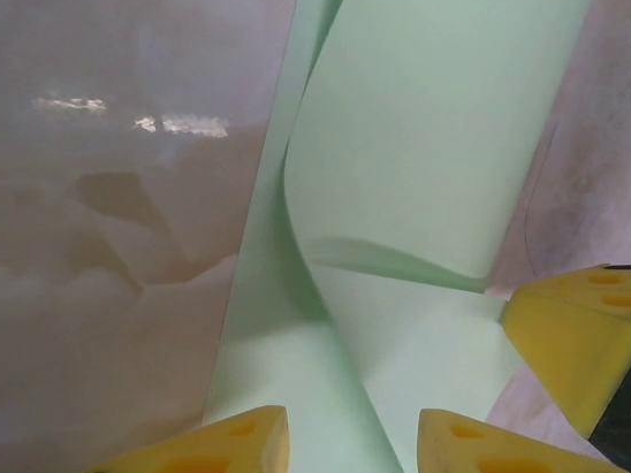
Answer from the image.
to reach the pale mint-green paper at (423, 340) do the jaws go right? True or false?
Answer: true
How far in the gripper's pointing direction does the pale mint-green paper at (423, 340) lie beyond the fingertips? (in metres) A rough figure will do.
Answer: 0.05 m ahead.
